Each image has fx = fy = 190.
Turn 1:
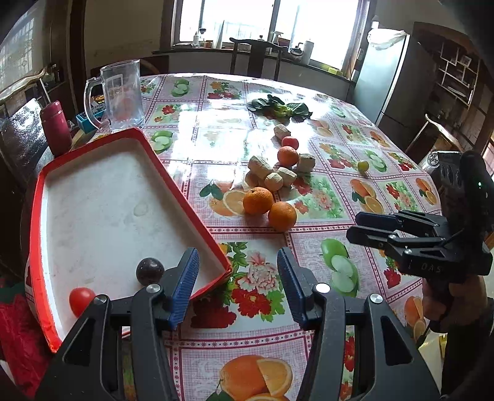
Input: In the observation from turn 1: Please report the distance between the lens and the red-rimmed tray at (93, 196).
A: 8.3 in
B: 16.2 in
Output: A
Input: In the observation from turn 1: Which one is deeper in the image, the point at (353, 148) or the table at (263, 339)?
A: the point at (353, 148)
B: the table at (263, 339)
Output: A
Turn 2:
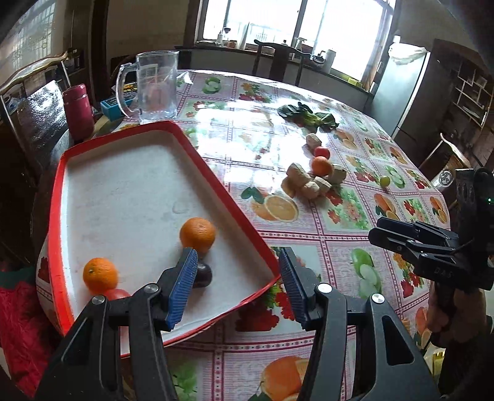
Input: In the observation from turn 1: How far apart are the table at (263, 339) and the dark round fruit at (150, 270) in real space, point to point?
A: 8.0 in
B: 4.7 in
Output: B
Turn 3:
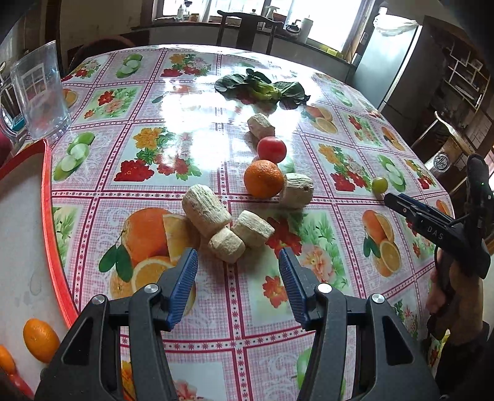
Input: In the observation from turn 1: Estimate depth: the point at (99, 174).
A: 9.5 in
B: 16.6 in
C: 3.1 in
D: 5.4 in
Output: A
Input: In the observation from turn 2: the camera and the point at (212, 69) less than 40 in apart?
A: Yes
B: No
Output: B
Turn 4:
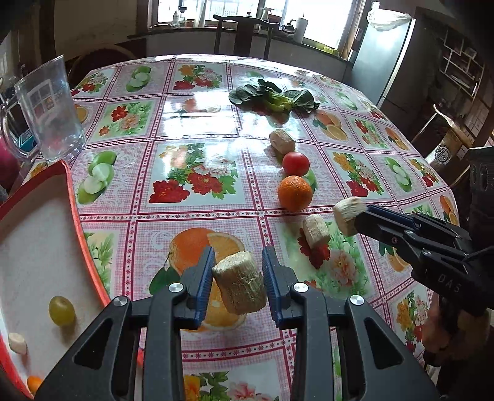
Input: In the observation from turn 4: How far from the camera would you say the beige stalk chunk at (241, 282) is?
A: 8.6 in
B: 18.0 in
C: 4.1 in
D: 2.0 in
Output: C
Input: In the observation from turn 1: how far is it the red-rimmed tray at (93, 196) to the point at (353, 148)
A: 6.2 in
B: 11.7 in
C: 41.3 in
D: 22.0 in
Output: D
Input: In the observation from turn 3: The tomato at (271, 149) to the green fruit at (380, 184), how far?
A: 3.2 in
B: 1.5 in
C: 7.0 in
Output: C
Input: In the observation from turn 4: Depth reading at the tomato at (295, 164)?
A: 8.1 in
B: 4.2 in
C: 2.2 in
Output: A
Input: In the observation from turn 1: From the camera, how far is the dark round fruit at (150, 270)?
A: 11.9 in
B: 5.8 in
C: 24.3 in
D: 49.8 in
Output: B
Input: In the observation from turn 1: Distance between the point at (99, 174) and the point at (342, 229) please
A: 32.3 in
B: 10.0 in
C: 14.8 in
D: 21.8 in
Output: C
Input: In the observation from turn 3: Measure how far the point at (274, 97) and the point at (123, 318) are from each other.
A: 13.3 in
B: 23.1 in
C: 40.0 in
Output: A
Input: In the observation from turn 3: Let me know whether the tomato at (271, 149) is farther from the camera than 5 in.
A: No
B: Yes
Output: B
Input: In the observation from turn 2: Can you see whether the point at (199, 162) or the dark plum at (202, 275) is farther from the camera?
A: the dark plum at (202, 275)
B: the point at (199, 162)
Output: B
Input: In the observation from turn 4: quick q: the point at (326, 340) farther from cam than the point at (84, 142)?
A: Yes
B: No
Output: B
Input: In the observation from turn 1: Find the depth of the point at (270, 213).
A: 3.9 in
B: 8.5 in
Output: B
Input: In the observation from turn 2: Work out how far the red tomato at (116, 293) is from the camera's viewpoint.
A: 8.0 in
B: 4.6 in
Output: B
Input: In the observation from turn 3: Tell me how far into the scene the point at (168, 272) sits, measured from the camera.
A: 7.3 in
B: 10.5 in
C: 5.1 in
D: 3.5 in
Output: D
